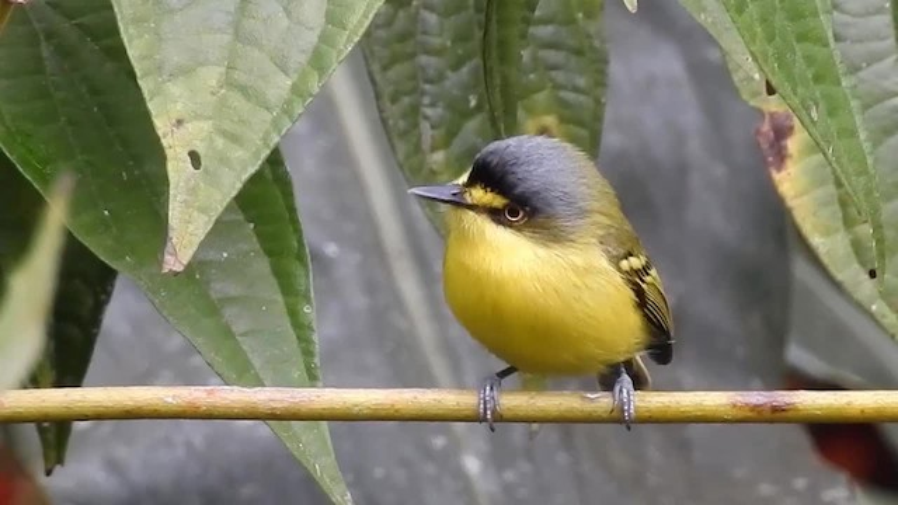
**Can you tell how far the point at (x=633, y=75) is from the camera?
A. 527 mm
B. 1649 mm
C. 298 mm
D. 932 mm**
A.

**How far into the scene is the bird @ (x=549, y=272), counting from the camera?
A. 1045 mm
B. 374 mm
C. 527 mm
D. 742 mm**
B.

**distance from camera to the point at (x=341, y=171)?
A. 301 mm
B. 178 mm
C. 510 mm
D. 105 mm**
C.

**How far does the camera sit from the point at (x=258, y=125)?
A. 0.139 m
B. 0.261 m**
B.

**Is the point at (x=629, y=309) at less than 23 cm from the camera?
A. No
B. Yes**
A.

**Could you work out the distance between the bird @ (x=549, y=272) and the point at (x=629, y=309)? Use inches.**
0.7 in.

